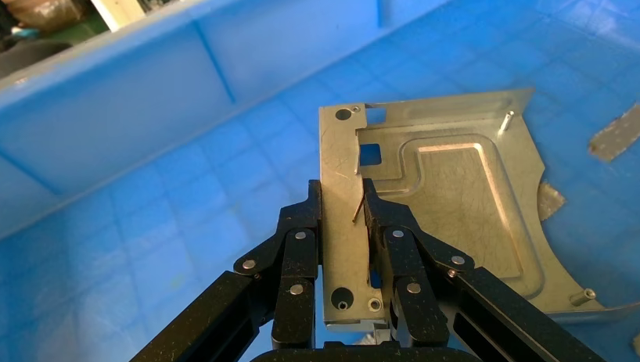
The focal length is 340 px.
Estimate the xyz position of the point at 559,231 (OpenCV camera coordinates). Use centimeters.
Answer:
(13.9, 3.0, 19.7)

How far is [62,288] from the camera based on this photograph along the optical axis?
0.720 ft

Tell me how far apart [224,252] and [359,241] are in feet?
0.35

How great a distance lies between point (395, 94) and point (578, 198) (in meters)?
0.15

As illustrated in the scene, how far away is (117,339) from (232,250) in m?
0.08

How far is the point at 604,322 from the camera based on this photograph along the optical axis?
172mm

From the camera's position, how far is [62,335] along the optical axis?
0.660 feet

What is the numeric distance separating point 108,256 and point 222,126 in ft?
0.42

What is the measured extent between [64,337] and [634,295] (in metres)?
0.32

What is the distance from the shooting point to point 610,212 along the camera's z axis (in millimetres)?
201

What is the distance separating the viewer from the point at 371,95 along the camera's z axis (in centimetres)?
28.3

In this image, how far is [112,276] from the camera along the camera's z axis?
21.9 cm

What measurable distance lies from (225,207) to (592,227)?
0.23 m

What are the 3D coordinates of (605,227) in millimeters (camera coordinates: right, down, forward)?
(165, 27, 196)

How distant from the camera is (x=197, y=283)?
20.7 cm

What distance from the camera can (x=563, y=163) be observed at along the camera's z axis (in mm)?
222

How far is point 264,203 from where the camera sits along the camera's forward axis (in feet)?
0.76

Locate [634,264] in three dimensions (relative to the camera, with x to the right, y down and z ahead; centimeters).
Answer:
(16.9, 4.5, 18.3)
